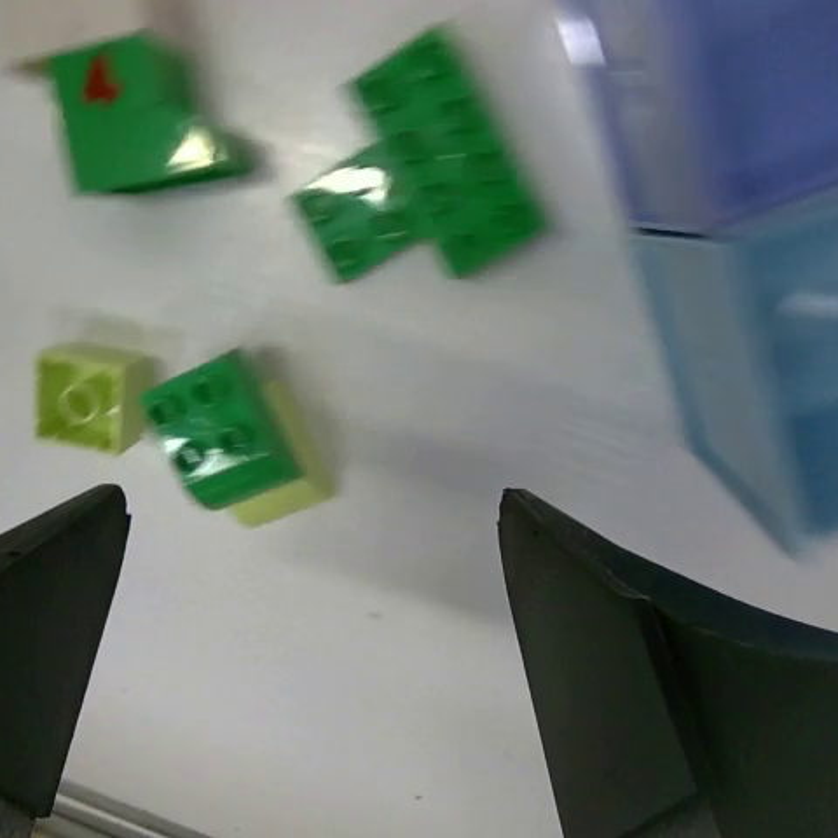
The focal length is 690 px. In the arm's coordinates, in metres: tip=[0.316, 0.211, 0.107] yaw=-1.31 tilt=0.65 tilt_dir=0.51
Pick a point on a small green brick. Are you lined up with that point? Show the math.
Small green brick: pixel (226, 446)
Spot straight below the gripper: (371, 406)
Offset right in the image ~ -0.038 m
Offset up in the image ~ -0.004 m
Image right, in the arm's axes = (cos(yaw), sin(yaw)) = (cos(-1.31), sin(-1.31)) = (0.258, -0.966)
Image up, in the arm's axes = (-sin(yaw), cos(yaw)) = (0.966, 0.258)
Move = offset right * image right + offset up * image up = -0.038 * (0.258, -0.966) + (-0.004) * (0.966, 0.258) = (-0.014, 0.036) m
Target = tip + move = (0.316, 0.211) + (-0.014, 0.036) = (0.302, 0.247) m
Distance to move = sqrt((-0.014)**2 + 0.036**2) = 0.039 m
Lined up (within 0.02 m)? 0.039 >= 0.02, so no
